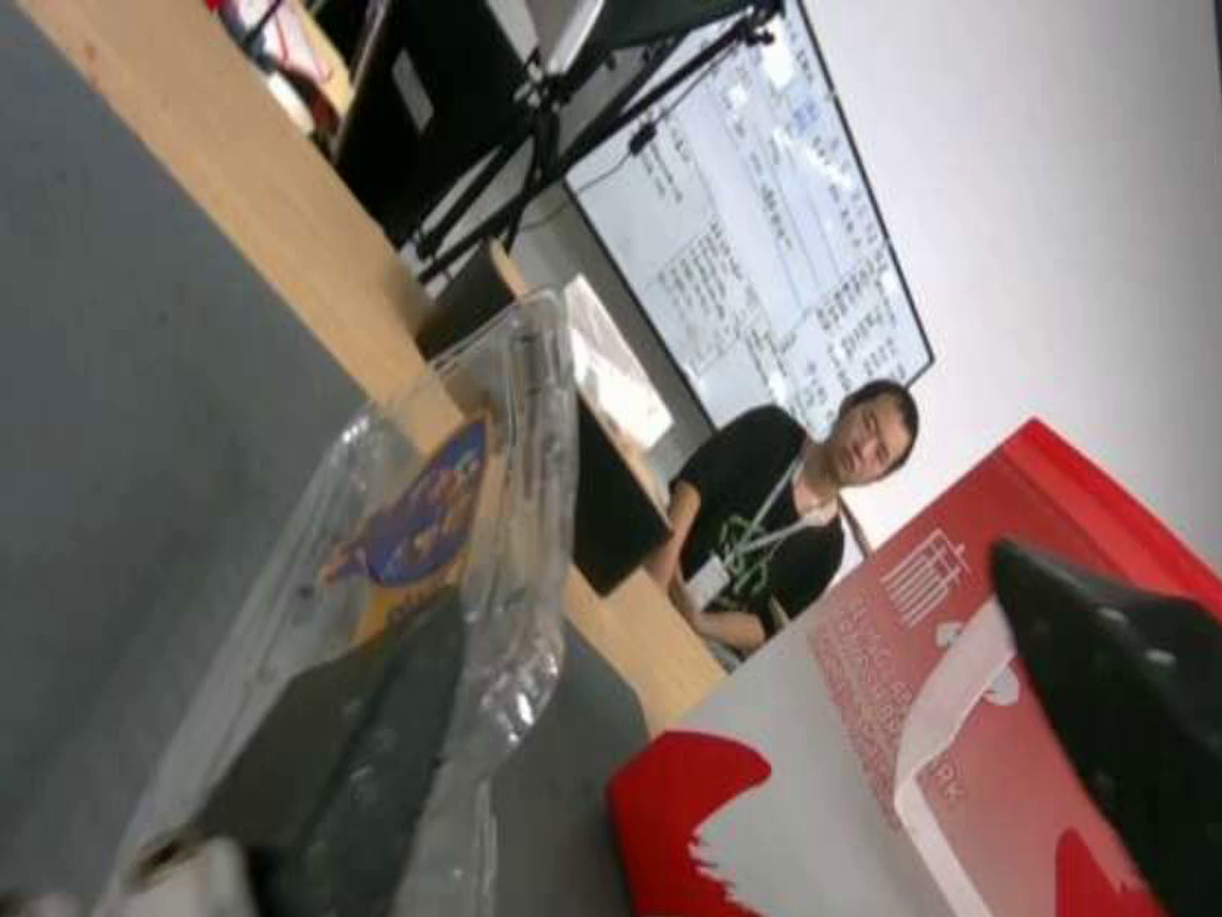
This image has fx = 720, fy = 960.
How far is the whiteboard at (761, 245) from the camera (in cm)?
225.0
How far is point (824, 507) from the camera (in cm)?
195.1
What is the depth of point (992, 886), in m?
0.280
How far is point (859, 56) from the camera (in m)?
2.232
